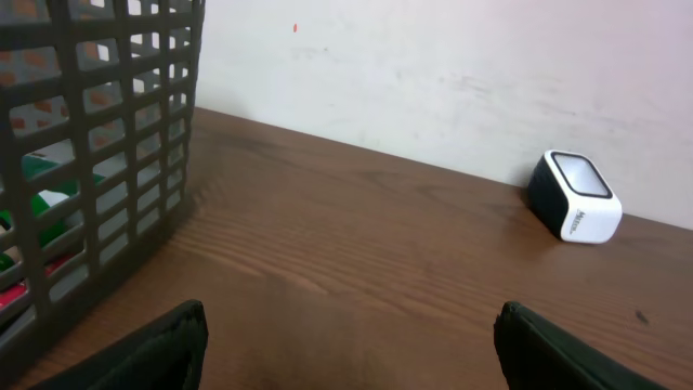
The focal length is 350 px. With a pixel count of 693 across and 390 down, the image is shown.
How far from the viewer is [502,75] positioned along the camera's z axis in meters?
0.530

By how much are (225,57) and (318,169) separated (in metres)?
0.264

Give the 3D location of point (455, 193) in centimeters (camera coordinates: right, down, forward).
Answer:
(16.3, -0.3, 54.0)

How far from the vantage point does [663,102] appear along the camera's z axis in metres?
0.511

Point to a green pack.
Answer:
[49,202]

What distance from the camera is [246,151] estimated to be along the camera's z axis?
528 millimetres

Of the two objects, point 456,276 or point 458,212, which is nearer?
point 456,276

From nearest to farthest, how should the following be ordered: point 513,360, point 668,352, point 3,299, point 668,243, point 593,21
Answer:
point 513,360, point 3,299, point 668,352, point 593,21, point 668,243

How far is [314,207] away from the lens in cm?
43.6

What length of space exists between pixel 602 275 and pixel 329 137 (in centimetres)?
44.9

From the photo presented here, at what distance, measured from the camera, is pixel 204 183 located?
434mm

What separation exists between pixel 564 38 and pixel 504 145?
0.173m

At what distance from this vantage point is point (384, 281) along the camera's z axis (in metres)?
0.349

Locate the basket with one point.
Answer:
(99, 130)

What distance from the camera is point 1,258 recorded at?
20.2cm

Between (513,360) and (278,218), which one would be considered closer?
(513,360)

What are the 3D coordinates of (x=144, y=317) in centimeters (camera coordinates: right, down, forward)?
(-15.5, 9.3, 26.5)

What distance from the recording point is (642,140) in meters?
0.541

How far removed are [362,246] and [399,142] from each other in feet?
0.905
